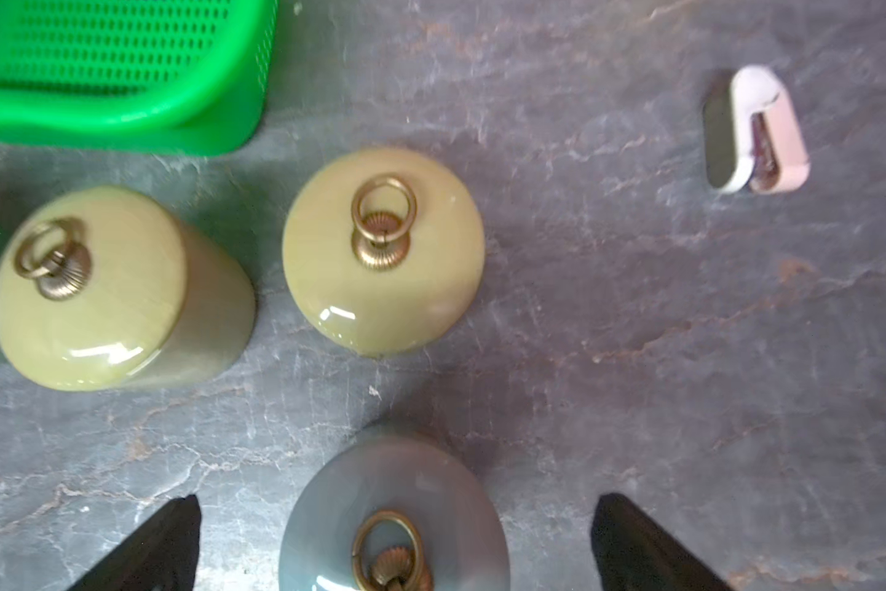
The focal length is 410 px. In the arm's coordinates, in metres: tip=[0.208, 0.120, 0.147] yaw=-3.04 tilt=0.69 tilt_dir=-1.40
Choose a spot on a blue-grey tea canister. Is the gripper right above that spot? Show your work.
Blue-grey tea canister: pixel (393, 556)
Where the gripper would land: (399, 479)
Error right in the picture ≈ -0.001 m
Error up in the picture ≈ -0.021 m
Picture right, in the arm's axes = (cos(yaw), sin(yaw)) = (cos(-3.04), sin(-3.04)) = (-0.995, -0.101)
Picture up, in the arm's axes = (-sin(yaw), cos(yaw)) = (0.101, -0.995)
Move = error right × picture right + error up × picture up = -0.001 × (-0.995, -0.101) + (-0.021) × (0.101, -0.995) = (-0.001, 0.021) m
New position = tip + move = (0.208, 0.120) + (-0.001, 0.021) = (0.207, 0.141) m
Length of the move = √((-0.001)² + 0.021²) = 0.021 m
Lined up (within 0.02 m)? 0.021 ≥ 0.02, so no
